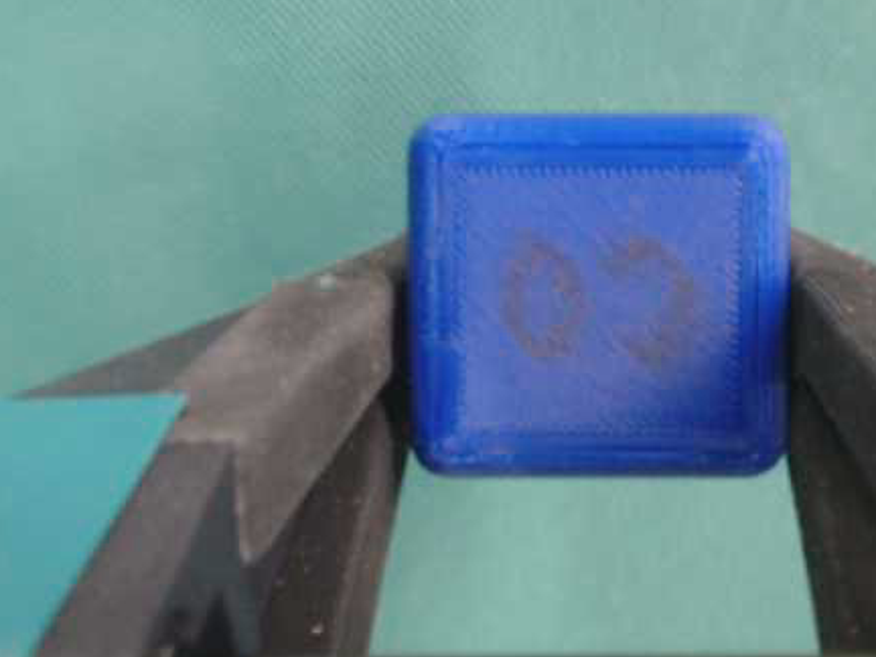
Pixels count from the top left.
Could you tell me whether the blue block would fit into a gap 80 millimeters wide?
yes
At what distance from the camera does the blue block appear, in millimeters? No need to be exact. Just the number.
132
